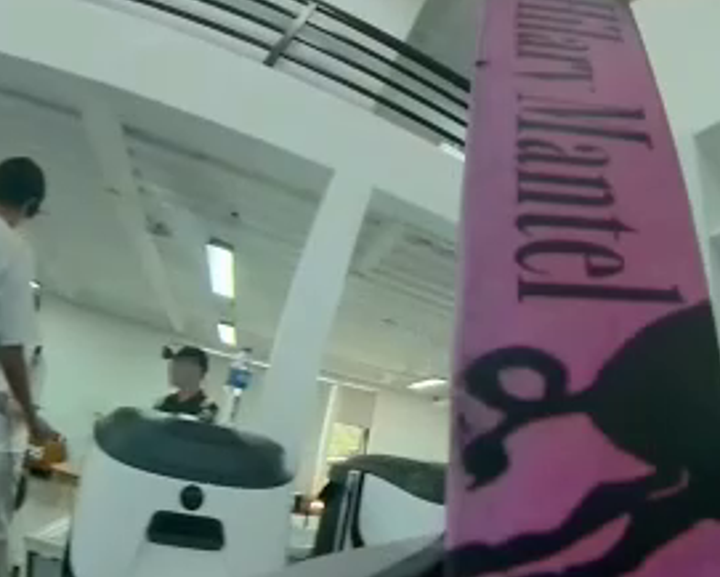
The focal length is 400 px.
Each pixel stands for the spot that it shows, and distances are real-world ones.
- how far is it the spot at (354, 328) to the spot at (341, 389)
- approximately 146.1 centimeters
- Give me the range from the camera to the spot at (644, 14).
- approximately 150.1 centimeters
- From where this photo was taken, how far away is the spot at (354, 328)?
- approximately 472.9 centimeters
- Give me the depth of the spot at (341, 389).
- approximately 580.1 centimeters
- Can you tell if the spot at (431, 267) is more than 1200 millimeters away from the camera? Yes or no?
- yes
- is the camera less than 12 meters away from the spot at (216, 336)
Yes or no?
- yes
